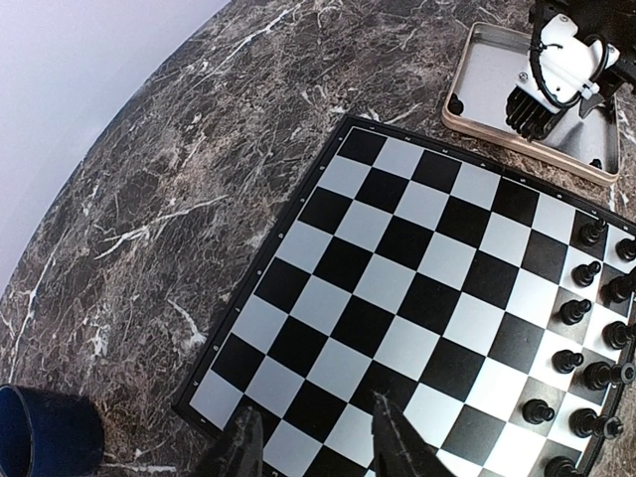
Give the depth of the point at x=236, y=43 relative to the camera.

0.409 m

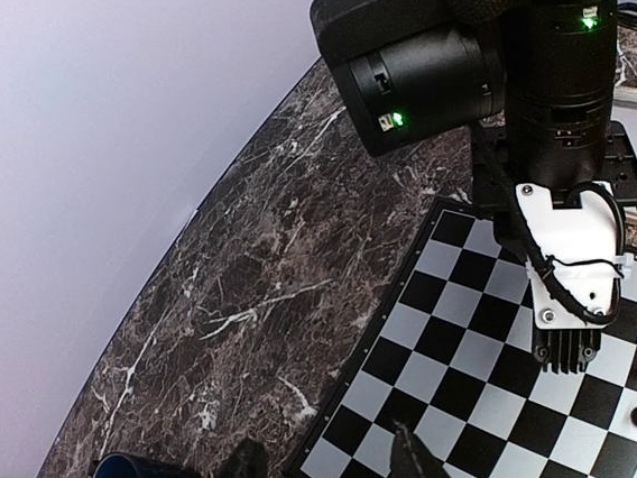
Give the depth of the point at x=505, y=44 relative to the camera.

0.129 m

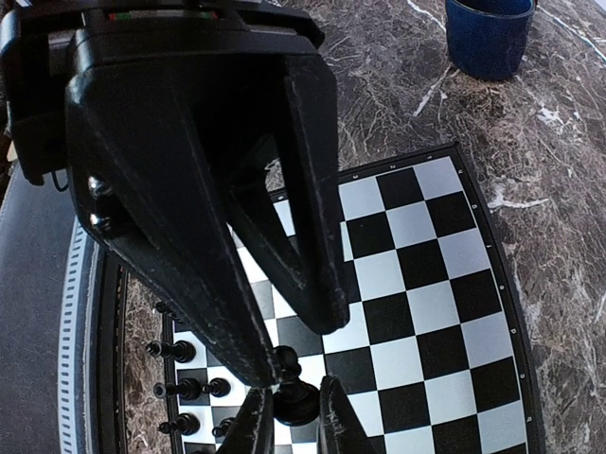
Give the depth of the point at x=500, y=38 relative to the camera.

0.214 m

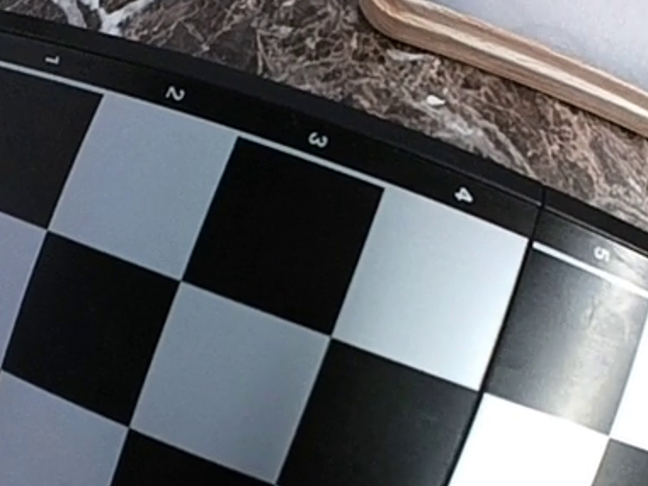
Give the depth of the point at x=439, y=55 relative to the camera.

0.139 m

